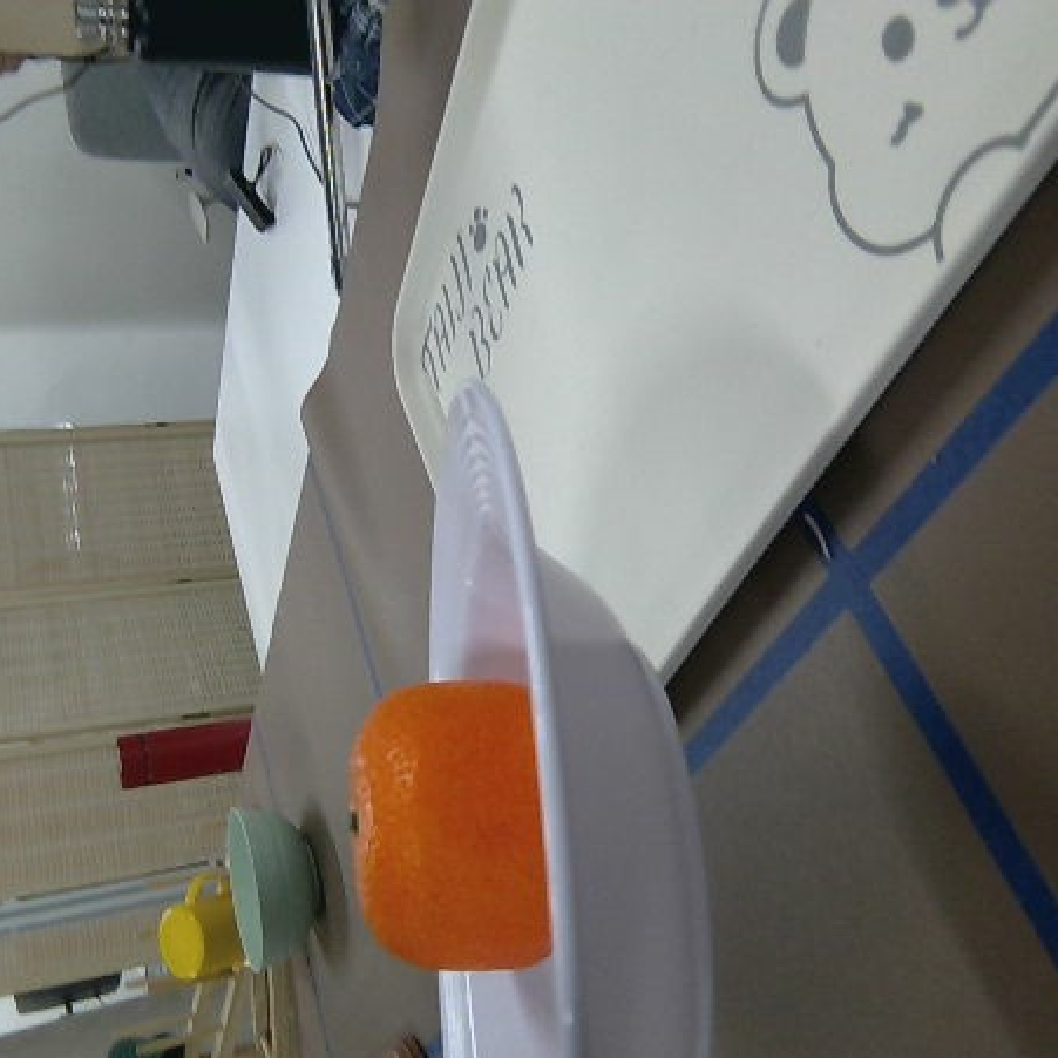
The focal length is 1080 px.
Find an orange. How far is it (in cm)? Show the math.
Position in the image: (446, 822)
Endpoints: (436, 683), (457, 968)
Size in the image = sqrt((457 - 436)^2 + (968 - 683)^2) = 286 px
Real size: about 4.9 cm
Depth = focal length * real size / size in the image = 1080 * 4.9 / 286 = 18.5 cm
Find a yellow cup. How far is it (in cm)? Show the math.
Position in the image: (198, 927)
Endpoints: (188, 888), (207, 977)
Size in the image = sqrt((207 - 188)^2 + (977 - 888)^2) = 91 px
Real size: about 8.2 cm
Depth = focal length * real size / size in the image = 1080 * 8.2 / 91 = 97.3 cm
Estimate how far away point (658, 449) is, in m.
0.36
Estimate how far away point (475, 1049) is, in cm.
27.2
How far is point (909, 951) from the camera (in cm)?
27.9
